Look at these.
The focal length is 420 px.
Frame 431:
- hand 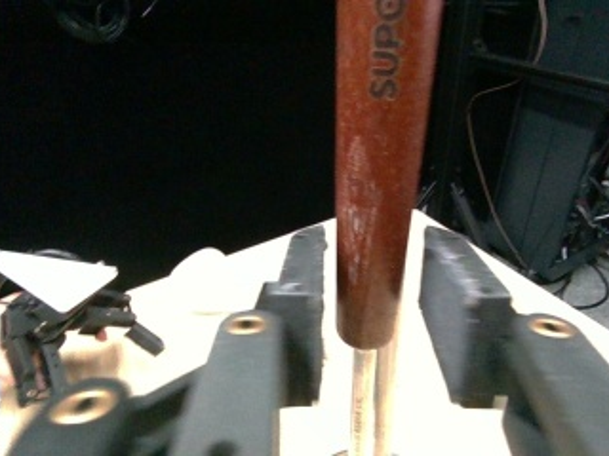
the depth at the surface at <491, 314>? 7.2 cm
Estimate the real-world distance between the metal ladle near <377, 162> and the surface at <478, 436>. 38.2 cm
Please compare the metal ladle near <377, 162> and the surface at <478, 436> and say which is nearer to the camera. The metal ladle near <377, 162>
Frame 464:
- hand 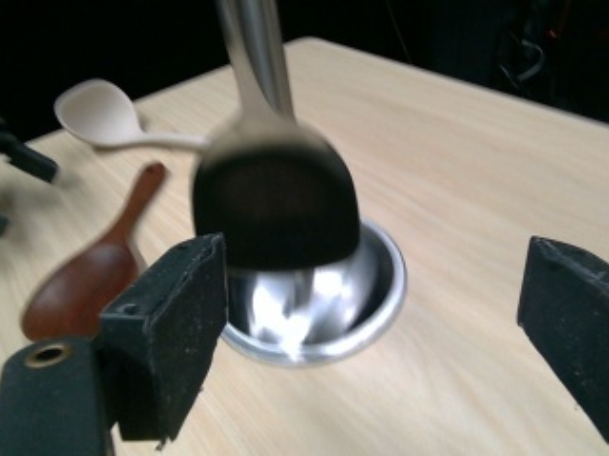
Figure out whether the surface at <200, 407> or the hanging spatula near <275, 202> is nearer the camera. The hanging spatula near <275, 202>
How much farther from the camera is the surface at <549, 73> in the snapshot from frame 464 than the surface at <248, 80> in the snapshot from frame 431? 50.9 cm
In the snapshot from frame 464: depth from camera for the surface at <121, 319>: 6.3 cm
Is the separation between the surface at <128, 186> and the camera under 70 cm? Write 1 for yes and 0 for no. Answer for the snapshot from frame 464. 1
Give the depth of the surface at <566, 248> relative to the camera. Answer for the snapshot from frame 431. 142.5 cm
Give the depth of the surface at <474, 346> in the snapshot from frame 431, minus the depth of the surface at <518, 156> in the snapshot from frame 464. -31.5 cm
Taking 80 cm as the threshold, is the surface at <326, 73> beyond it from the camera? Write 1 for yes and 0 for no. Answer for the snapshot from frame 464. 0
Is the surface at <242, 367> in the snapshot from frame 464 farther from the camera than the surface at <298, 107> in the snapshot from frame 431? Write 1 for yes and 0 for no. 0
